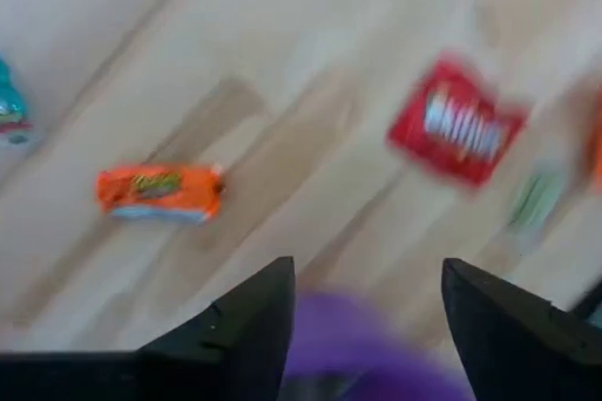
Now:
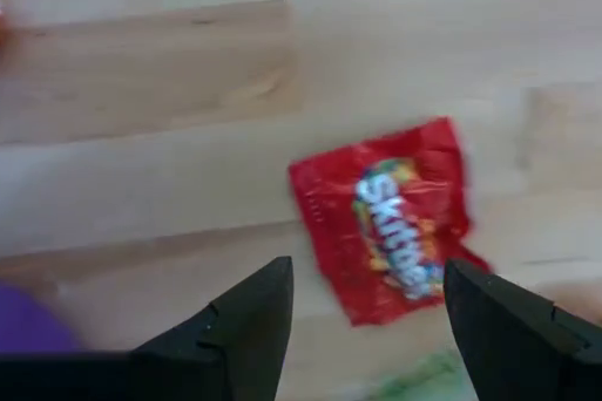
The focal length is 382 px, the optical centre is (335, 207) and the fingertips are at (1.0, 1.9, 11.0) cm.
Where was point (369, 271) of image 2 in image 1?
[459, 163]
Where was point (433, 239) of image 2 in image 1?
[478, 113]
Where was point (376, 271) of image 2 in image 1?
[462, 161]
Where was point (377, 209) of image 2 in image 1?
[444, 122]
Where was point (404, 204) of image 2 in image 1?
[454, 109]
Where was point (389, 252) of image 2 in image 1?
[464, 140]
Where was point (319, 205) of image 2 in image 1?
[414, 144]
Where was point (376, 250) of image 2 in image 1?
[457, 146]
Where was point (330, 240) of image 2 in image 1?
[430, 161]
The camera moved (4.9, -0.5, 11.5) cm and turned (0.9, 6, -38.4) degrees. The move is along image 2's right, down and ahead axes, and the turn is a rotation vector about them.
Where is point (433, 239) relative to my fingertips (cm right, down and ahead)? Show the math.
In image 1: (478, 113)
Lens distortion: small
Corrected for the turn = (478, 113) rotated by (-0.9, -6, 38.4) degrees = (460, 214)
Shift in x = 460 - 433 = 27 px
Pixels from centre = 460 - 335 = 125 px
Depth = (focal length * move right - pixels from centre * move ahead) / shift = (382 * 4.9 - 125 * 11.5) / 27 = (1871.8 - 1437.5) / 27 = 434.3 / 27 = 16.1 cm
Right of the camera = (x - centre x) * depth / focal length = (433 - 335) * 16.1 / 382 = 4.1 cm
Down from the camera = (y - centre y) * depth / focal length = (239 - 207) * 16.1 / 382 = 1.3 cm
From the fingertips = (right, down, depth) - fingertips = (4.1, 1.3, 16.1) - (1.0, 1.9, 11.0) = (3.1, -0.6, 5.1) cm
Is that point where the fingertips would close? no
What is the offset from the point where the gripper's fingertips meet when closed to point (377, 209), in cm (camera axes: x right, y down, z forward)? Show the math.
In image 1: (444, 122)
Lens distortion: small
Corrected for the turn = (444, 122) rotated by (-0.9, -6, 38.4) degrees = (431, 201)
Shift in x = 431 - 377 = 54 px
Pixels from centre = 431 - 335 = 96 px
Depth = (focal length * move right - pixels from centre * move ahead) / shift = (382 * 4.9 - 96 * 11.5) / 54 = (1871.8 - 1104) / 54 = 767.8 / 54 = 14.2 cm
Right of the camera = (x - centre x) * depth / focal length = (377 - 335) * 14.2 / 382 = 1.6 cm
Down from the camera = (y - centre y) * depth / focal length = (209 - 207) * 14.2 / 382 = 0.1 cm
From the fingertips = (right, down, depth) - fingertips = (1.6, 0.1, 14.2) - (1.0, 1.9, 11.0) = (0.6, -1.8, 3.2) cm
Is that point where the fingertips would close? no
